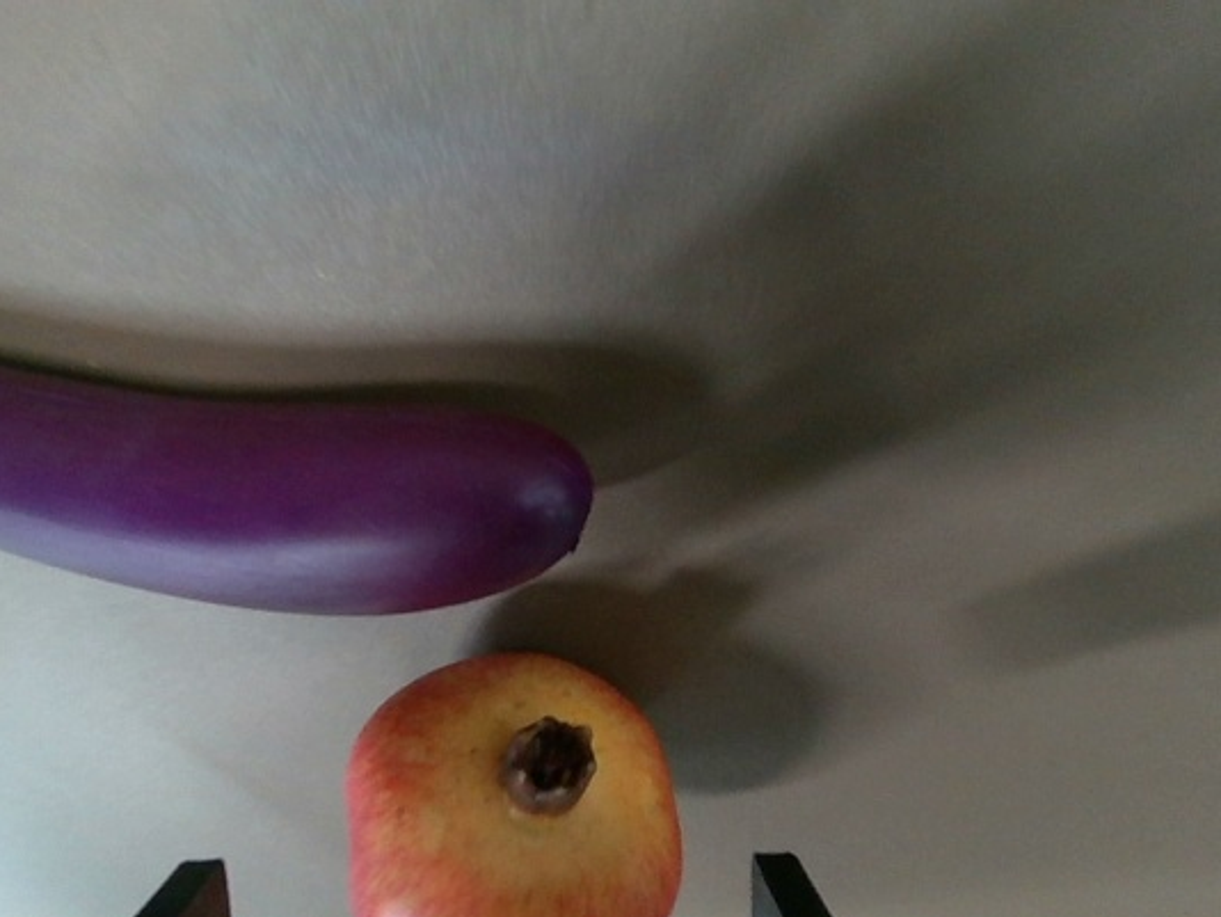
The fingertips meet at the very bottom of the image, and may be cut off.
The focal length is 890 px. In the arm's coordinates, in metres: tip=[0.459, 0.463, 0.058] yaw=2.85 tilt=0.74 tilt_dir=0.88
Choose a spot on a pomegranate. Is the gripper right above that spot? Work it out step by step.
Pomegranate: pixel (515, 835)
Spot straight below the gripper: (491, 874)
Error right in the image ≈ 0.002 m
Error up in the image ≈ 0.004 m
Image right, in the arm's axes = (cos(yaw), sin(yaw)) = (cos(2.85), sin(2.85)) = (-0.958, 0.287)
Image up, in the arm's axes = (-sin(yaw), cos(yaw)) = (-0.287, -0.958)
Move = error right × image right + error up × image up = 0.002 × (-0.958, 0.287) + 0.004 × (-0.287, -0.958) = (-0.003, -0.003) m
Goal = tip + move = (0.459, 0.463) + (-0.003, -0.003) = (0.456, 0.460) m
Length of the move = √((-0.003)² + (-0.003)²) = 0.004 m
Lined up (within 0.02 m)? 0.004 < 0.02, so yes
